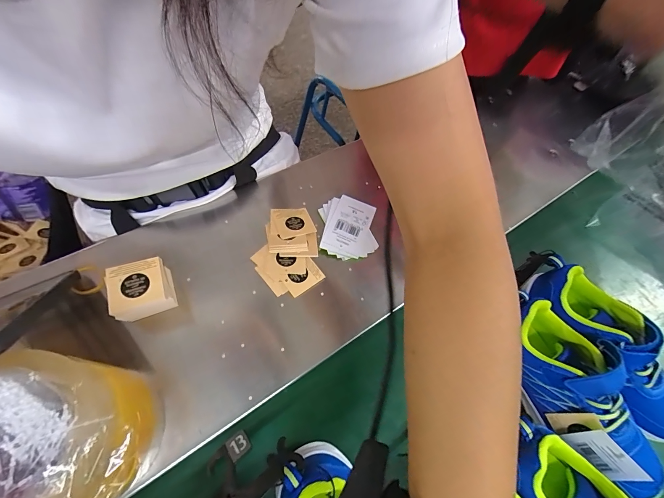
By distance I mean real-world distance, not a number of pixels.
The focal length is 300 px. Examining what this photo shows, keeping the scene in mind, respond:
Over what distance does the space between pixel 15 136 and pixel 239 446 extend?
0.266 metres

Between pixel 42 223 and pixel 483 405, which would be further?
pixel 42 223

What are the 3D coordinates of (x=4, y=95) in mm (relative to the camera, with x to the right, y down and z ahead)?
(-165, -77, 151)

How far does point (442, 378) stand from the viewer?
15.9 centimetres

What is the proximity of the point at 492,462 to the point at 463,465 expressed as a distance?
13 mm

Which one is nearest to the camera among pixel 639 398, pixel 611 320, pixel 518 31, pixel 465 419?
pixel 465 419

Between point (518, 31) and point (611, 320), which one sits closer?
point (611, 320)

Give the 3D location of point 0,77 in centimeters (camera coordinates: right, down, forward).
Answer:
(-16.2, -8.4, 14.6)

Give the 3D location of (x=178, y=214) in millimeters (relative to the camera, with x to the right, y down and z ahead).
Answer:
(-189, -42, 369)

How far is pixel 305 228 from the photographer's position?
1.204 ft

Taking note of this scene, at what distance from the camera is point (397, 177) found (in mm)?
185

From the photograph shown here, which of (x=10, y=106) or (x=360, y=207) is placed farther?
(x=360, y=207)

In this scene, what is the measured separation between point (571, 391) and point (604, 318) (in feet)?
0.410

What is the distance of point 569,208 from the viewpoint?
0.512 m

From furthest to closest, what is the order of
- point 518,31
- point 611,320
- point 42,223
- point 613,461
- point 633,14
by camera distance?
point 42,223
point 518,31
point 611,320
point 613,461
point 633,14

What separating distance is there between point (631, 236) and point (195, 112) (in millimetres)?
604

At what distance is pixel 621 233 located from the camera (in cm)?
46.6

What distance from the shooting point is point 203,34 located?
0.480 feet

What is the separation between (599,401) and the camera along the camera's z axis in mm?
285

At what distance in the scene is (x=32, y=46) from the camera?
0.132m

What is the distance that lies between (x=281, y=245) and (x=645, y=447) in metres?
0.415

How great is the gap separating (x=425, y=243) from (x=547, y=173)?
491 mm

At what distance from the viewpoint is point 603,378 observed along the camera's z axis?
0.886ft
